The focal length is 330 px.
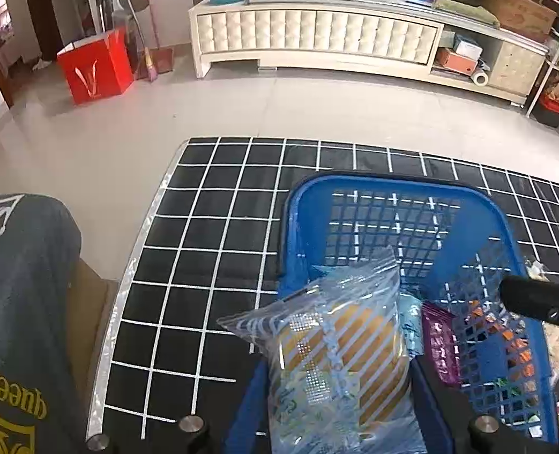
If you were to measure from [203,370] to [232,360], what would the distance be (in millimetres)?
30

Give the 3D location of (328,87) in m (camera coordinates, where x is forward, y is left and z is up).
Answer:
(1.406, -0.199, 0.648)

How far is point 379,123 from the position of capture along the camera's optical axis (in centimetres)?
123.5

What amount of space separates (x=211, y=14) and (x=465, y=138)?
1.25 metres

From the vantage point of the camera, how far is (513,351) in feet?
0.59

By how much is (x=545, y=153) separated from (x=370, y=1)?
1.07 m

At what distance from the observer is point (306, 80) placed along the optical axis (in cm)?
145.1

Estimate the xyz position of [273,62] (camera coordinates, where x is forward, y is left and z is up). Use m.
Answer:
(1.448, 0.056, 0.794)

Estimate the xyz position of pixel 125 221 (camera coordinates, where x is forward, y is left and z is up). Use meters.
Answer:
(1.013, 0.514, 0.032)

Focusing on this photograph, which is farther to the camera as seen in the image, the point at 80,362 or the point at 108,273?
the point at 108,273

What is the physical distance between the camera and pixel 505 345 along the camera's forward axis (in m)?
0.19

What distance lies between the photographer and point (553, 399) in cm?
13.1

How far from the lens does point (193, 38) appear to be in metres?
1.36

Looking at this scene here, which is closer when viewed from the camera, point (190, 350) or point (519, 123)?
point (190, 350)

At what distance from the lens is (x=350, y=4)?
116.9 centimetres

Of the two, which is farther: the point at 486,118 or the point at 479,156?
the point at 486,118

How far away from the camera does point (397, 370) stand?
9.7 centimetres

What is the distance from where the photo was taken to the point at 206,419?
7.5 centimetres

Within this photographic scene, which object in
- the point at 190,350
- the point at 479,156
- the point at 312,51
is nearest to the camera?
the point at 190,350

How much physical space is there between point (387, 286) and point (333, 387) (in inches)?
1.69

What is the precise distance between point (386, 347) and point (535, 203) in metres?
0.47

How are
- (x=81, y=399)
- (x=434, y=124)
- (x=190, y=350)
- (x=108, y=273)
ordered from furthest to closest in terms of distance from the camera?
(x=434, y=124), (x=108, y=273), (x=81, y=399), (x=190, y=350)

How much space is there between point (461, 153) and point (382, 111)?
14.57 inches
